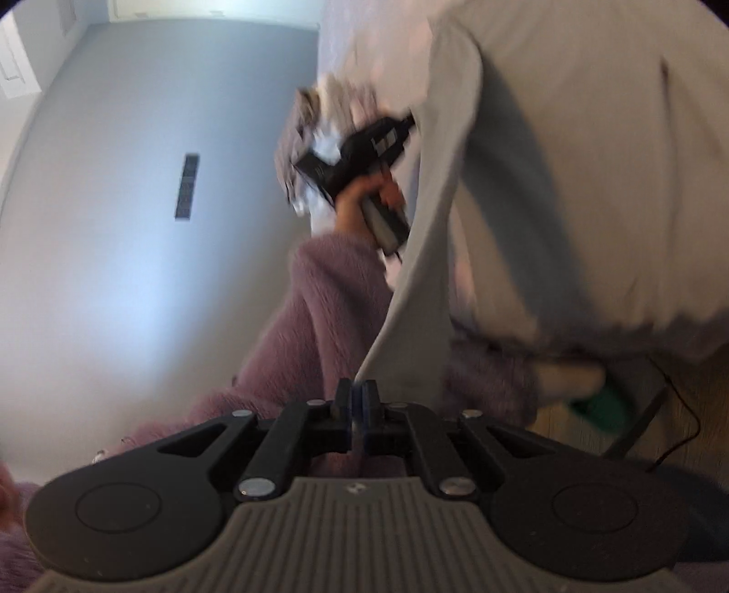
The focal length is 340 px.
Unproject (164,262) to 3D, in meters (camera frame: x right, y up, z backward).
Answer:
(-1.096, 0.241, -1.662)

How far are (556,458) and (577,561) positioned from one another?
0.029 m

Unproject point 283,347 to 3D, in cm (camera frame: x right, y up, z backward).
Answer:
(-8.3, -4.4, -35.2)

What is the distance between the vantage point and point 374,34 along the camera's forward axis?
652 mm

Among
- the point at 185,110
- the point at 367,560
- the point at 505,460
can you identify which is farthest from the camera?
the point at 185,110

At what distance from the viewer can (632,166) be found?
0.632 ft

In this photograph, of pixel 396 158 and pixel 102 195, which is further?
pixel 102 195

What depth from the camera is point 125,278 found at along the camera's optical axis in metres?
1.575

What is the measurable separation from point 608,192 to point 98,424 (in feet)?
7.585

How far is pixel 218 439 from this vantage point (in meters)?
0.071

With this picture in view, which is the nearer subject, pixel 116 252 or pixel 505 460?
pixel 505 460

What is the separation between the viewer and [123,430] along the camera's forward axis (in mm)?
1543

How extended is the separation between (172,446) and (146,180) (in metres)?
2.104

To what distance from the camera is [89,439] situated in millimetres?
1446

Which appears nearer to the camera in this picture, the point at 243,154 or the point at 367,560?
the point at 367,560

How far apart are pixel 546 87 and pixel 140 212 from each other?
2.001m

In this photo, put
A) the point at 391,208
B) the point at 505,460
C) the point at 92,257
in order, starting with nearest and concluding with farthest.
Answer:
the point at 505,460
the point at 391,208
the point at 92,257

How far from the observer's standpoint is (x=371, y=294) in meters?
0.359

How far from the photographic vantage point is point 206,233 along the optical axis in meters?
1.748

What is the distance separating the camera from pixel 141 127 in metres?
1.580

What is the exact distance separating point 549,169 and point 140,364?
2.004 meters

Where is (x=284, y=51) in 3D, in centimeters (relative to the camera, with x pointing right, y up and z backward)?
(-57.7, 187.0, -196.1)

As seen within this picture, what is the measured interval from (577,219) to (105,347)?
2.111m
